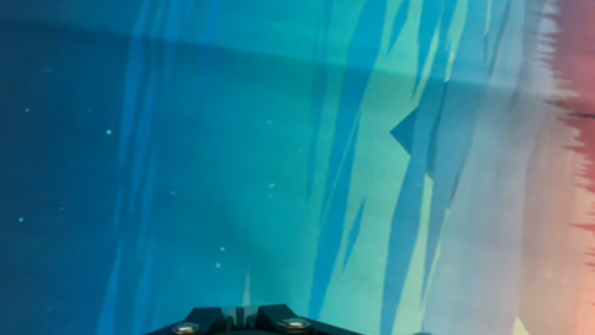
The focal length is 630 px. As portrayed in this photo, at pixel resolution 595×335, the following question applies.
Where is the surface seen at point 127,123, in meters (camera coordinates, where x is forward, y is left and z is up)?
(0.339, 0.094, 0.024)

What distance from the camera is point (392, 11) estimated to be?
0.37 m

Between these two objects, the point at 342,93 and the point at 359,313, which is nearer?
the point at 359,313

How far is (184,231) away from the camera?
32.1cm

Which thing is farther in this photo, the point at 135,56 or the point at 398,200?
the point at 135,56

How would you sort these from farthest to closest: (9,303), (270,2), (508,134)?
(270,2) → (508,134) → (9,303)

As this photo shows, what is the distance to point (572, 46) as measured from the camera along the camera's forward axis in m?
0.36

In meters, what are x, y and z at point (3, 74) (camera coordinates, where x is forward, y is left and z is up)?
(0.347, 0.168, 0.053)

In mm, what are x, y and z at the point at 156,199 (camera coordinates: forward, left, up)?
(326, 74, -17)

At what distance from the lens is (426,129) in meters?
0.34

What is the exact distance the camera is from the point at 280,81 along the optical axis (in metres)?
0.35

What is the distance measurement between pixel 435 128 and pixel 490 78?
0.142 feet

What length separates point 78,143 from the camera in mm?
334

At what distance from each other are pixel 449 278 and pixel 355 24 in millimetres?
150

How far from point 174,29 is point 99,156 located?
3.40 inches

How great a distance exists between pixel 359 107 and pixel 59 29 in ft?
0.59

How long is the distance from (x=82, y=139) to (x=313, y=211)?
131 millimetres

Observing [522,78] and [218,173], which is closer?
[218,173]

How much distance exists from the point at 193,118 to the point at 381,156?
0.10 metres

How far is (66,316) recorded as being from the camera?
30.5cm

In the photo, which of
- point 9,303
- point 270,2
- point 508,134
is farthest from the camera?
point 270,2

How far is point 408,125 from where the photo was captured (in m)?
0.34

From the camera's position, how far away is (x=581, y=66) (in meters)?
0.36
